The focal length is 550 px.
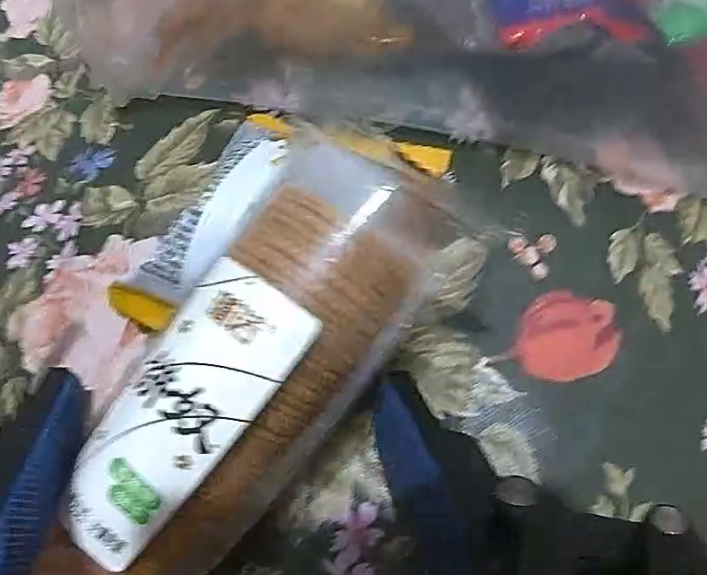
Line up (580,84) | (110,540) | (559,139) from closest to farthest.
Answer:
1. (110,540)
2. (580,84)
3. (559,139)

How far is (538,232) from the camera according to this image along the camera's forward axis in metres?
0.143

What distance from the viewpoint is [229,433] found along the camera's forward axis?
0.083m

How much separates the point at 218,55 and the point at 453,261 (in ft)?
0.312

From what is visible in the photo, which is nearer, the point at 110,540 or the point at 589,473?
the point at 110,540

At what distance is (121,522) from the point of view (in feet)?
0.260

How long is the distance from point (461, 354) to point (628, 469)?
50mm

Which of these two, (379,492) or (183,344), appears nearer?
(183,344)

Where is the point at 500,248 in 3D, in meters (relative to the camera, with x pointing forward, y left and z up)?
(0.142, -0.039, 0.010)

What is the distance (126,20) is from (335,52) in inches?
2.65

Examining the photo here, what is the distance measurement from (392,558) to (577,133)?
0.121 metres

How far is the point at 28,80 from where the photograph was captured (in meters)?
0.216

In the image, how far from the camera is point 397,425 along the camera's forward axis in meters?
0.100

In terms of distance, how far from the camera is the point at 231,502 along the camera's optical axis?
0.087 meters

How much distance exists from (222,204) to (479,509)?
0.084 metres

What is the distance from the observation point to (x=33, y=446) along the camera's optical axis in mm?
77

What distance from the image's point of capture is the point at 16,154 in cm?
19.4

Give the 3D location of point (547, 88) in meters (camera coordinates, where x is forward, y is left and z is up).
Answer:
(0.137, -0.054, 0.051)

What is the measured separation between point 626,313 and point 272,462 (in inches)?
3.76

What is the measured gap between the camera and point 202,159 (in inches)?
6.62

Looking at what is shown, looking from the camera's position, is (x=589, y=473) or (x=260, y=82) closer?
(x=589, y=473)

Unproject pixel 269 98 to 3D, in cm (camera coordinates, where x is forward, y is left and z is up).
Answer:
(17.4, 2.6, 6.2)

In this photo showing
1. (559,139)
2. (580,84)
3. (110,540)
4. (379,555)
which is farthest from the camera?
(559,139)
